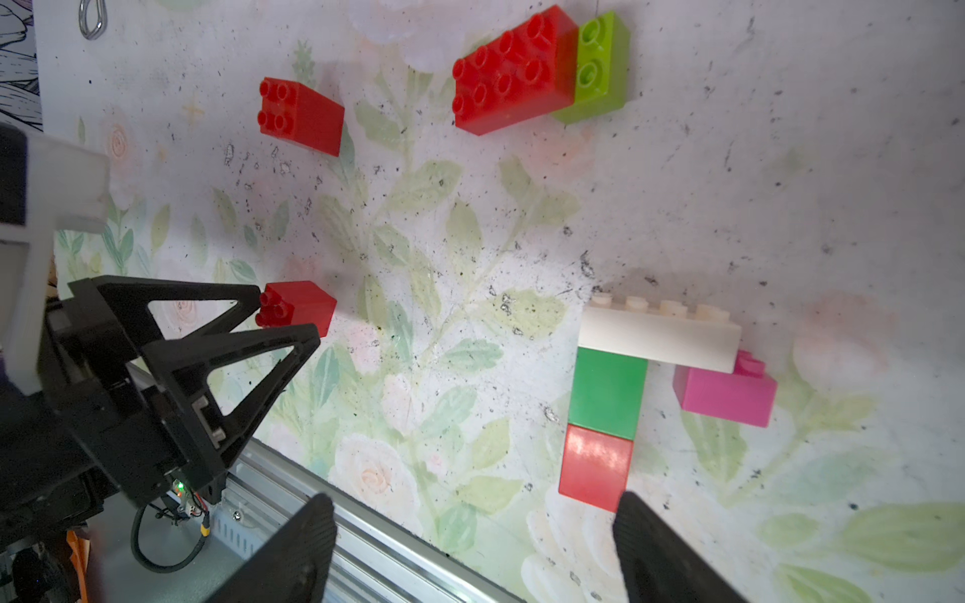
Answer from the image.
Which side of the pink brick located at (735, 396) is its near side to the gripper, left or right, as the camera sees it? left
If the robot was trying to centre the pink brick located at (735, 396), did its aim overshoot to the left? yes
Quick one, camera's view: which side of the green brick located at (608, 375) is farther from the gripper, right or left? right
